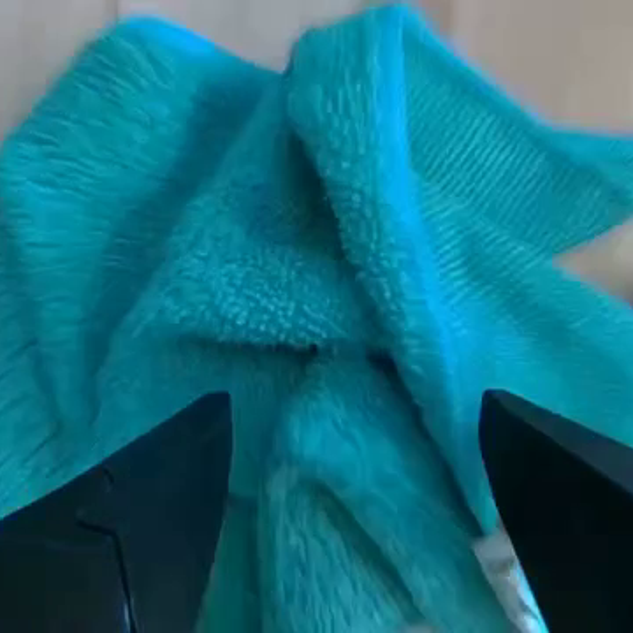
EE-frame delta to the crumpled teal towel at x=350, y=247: 0.3cm left; 3.0cm up; 0.9cm forward.
